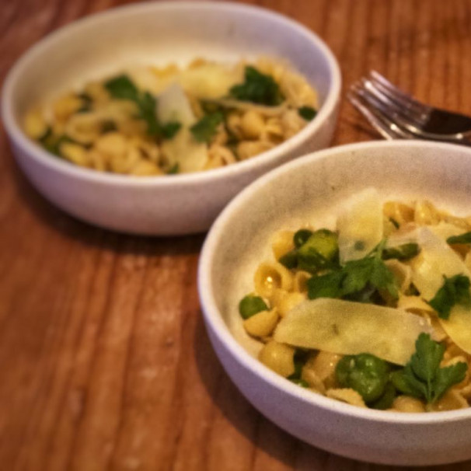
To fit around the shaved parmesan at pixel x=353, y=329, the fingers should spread 2.3 centimetres.
